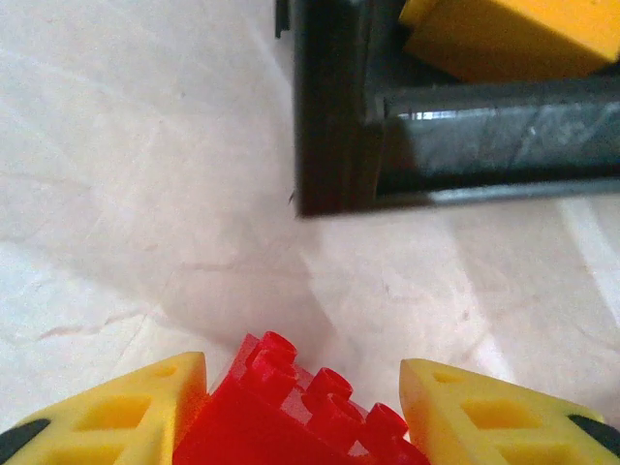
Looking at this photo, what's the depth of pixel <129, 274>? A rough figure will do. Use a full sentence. From the viewpoint of this photo, pixel <129, 274> is 4 in away.
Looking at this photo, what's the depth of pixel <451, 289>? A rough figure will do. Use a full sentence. From the viewpoint of this photo, pixel <451, 289> is 4 in away.
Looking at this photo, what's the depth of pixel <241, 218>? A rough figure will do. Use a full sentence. From the viewpoint of this photo, pixel <241, 218> is 4 in away.
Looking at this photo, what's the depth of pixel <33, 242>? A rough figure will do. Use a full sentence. From the viewpoint of this photo, pixel <33, 242> is 4 in away.
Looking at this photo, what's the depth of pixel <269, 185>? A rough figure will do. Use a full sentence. From the viewpoint of this photo, pixel <269, 185> is 4 in away.
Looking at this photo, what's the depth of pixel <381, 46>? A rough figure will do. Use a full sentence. From the viewpoint of this photo, pixel <381, 46> is 4 in away.
